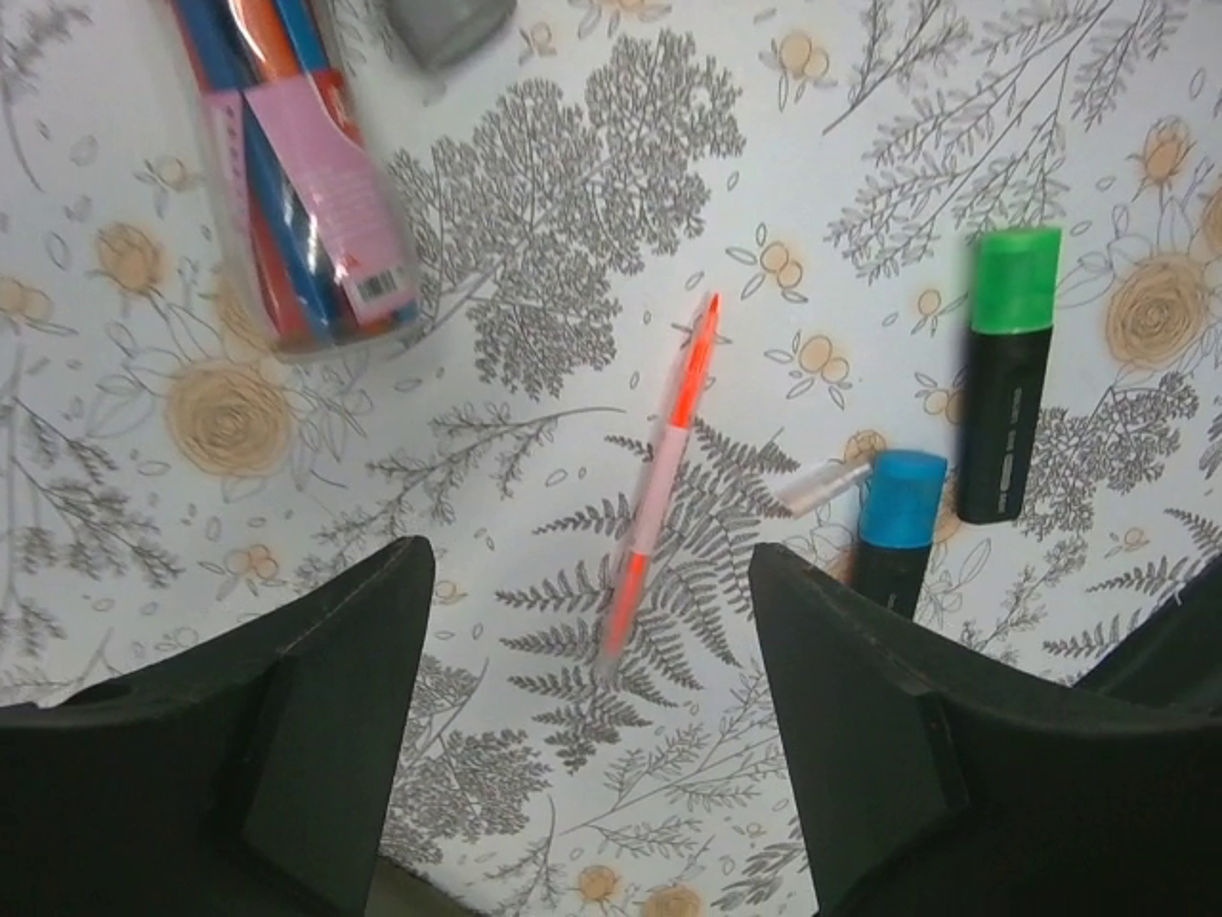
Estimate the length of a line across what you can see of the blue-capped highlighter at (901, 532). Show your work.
True size ~ 2.7 cm
Opposite edges: (859, 524), (932, 538)
Size in the image = sqrt((932 - 859)**2 + (538 - 524)**2) = 74 px
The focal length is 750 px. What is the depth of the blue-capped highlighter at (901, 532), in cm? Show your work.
Distance from the camera = focal length * true size / size in the image = 750 * 2.7 / 74 = 27.4 cm
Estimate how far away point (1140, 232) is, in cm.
25.8
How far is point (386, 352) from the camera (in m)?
0.243
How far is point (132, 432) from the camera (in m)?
0.242
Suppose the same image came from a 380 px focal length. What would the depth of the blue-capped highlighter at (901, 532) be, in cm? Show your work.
Distance from the camera = focal length * true size / size in the image = 380 * 2.7 / 74 = 13.9 cm
